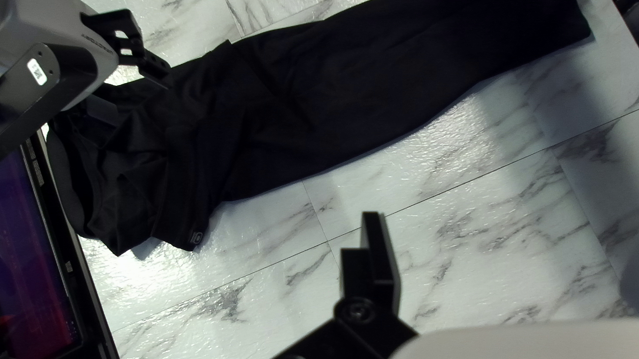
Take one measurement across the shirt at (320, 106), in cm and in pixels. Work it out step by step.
Actual size ≈ 69.4 cm
Edge pixels: (68, 196), (582, 14)
Size in pixels = √((582 - 68)² + (196 - 14)²) = 545 px
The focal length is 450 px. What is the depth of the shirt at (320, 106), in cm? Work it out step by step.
Distance = focal length · actual size / size in pixels = 450 · 69.4 / 545 = 57.3 cm
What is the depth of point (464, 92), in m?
0.59
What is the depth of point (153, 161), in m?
0.58
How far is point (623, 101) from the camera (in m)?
0.57
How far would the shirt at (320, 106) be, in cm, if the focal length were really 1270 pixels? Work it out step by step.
Distance = focal length · actual size / size in pixels = 1270 · 69.4 / 545 = 161.7 cm
